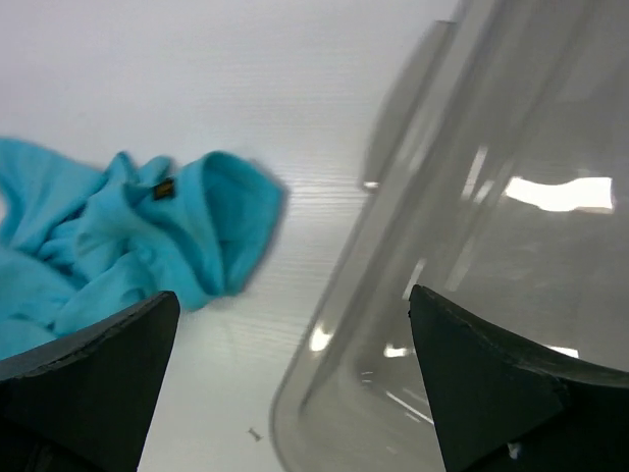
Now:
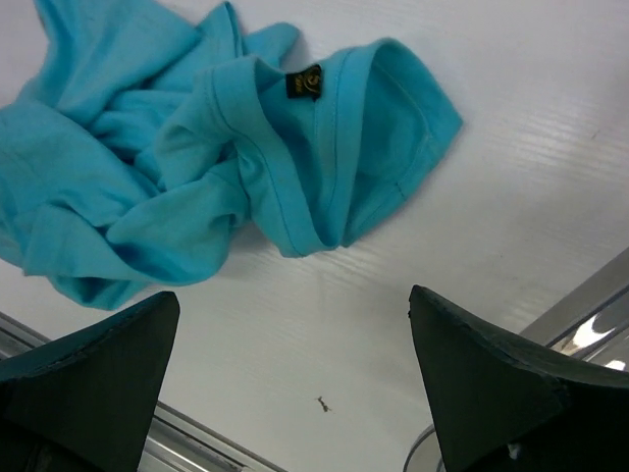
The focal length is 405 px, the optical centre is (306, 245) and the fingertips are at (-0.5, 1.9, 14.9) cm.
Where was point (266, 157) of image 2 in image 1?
[155, 244]
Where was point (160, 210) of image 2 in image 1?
[87, 298]
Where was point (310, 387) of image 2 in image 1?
[241, 421]
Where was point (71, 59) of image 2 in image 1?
[20, 212]
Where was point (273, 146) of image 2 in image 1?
[155, 234]
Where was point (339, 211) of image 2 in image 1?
[215, 270]
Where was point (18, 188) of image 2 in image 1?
out of view
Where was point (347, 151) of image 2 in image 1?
[203, 227]
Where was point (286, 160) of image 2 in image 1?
[167, 242]
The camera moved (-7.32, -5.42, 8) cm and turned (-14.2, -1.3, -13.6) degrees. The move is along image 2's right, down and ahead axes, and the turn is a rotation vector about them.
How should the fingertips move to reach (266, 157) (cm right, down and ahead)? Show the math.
Same point in image 1: (155, 244)
Lens distortion: small
Without the rotation = (155, 244) rotated by (14.2, 1.3, 13.6) degrees = (176, 106)
Parallax in x = 176 − 266 = -90 px
Pixels from centre = 176 − 306 = -130 px
Depth = (focal length × move right − pixels from centre × move ahead) / parallax = (405 × (-7.32) − (-130) × 8) / (-90) = (-2964.6 − (-1040)) / (-90) = -1924.6 / (-90) = 21.4 cm
Right of the camera = (x − centre x) × depth / focal length = (266 − 306) × 21.4 / 405 = -2.1 cm
Down from the camera = (y − centre y) × depth / focal length = (157 − 245) × 21.4 / 405 = -4.6 cm
Offset = (right, down, depth) − fingertips = (-2.1, -4.6, 21.4) − (-0.5, 1.9, 14.9) = (-1.6, -6.5, 6.5) cm
Between the fingers? no
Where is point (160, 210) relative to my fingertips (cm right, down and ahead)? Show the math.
Same point in image 1: (87, 298)
Lens distortion: small
Without the rotation = (87, 298) rotated by (14.2, 1.3, 13.6) degrees = (101, 146)
Parallax in y = 146 − 210 = -64 px
Pixels from centre = 146 − 245 = -99 px
Depth = (focal length × move down − pixels from centre × move ahead) / parallax = (405 × (-5.42) − (-99) × 8) / (-64) = (-2195.1 − (-792)) / (-64) = -1403.1 / (-64) = 21.9 cm
Right of the camera = (x − centre x) × depth / focal length = (160 − 306) × 21.9 / 405 = -7.9 cm
Down from the camera = (y − centre y) × depth / focal length = (210 − 245) × 21.9 / 405 = -1.9 cm
Offset = (right, down, depth) − fingertips = (-7.9, -1.9, 21.9) − (-0.5, 1.9, 14.9) = (-7.4, -3.8, 7.0) cm
Between the fingers? no
